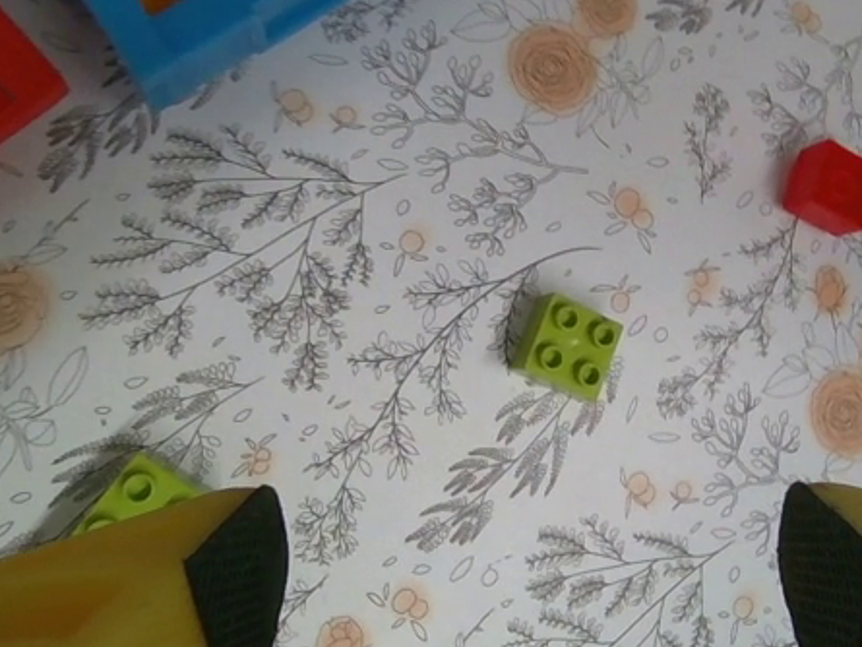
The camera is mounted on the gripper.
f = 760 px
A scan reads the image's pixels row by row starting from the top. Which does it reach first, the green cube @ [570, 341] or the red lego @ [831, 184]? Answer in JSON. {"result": "the red lego"}
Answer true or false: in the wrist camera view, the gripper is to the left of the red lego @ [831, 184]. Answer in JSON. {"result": "true"}
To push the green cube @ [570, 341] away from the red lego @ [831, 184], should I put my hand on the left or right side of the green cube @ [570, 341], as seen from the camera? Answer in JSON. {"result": "right"}
